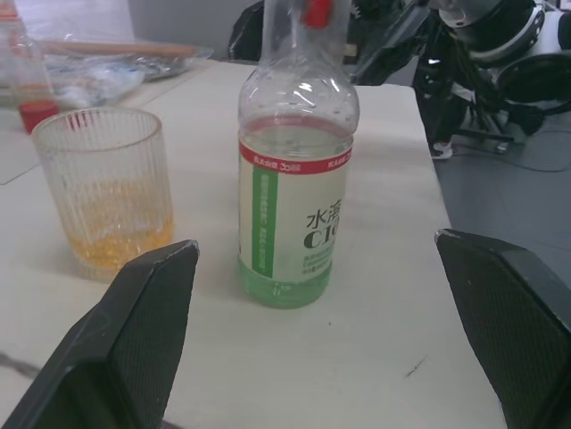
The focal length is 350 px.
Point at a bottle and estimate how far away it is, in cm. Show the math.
Pixel: (298, 111)
Edge pixels: (240, 154), (351, 154)
Apparent size = 351 − 240 = 111 px
True size ≈ 5.5 cm
Depth = focal length × true size ÷ apparent size = 350 × 5.5 ÷ 111 = 17.3 cm
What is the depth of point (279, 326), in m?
0.207
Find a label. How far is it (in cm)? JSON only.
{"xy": [290, 198], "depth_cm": 17.4}
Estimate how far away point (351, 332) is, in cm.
20.6
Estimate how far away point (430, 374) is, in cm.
18.7
